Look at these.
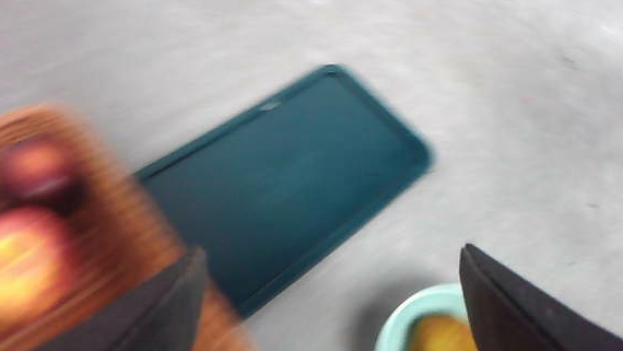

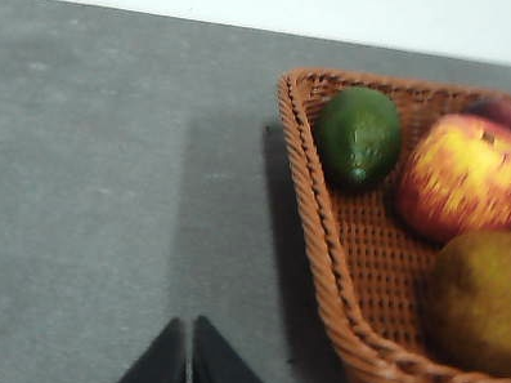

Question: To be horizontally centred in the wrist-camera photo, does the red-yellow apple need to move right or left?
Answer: Left

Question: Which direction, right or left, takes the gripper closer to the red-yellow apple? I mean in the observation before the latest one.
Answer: Left

